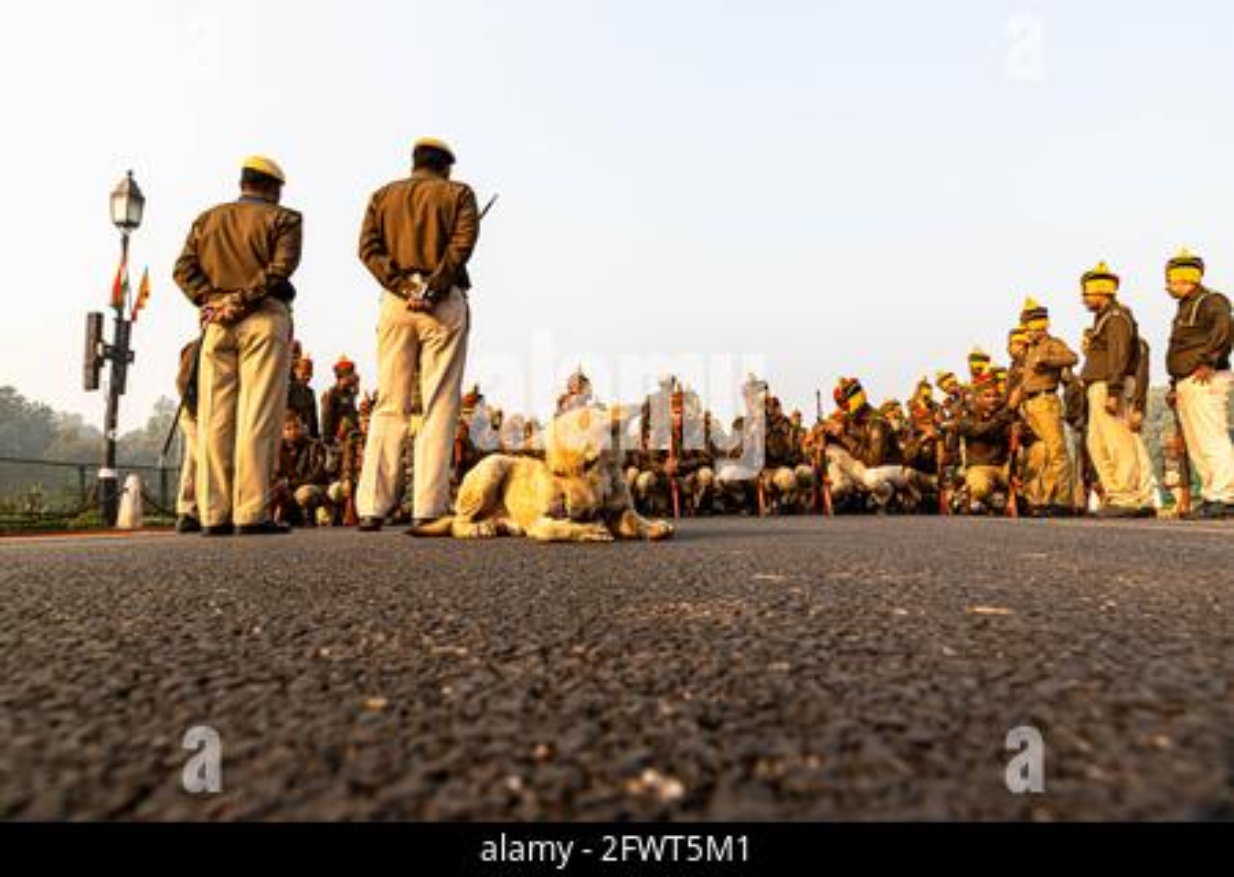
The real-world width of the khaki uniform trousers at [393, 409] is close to 1.1 feet.
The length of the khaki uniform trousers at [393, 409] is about 3.3 feet.
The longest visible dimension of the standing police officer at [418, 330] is 5.4 feet.
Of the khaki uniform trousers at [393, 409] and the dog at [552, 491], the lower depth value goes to the dog.
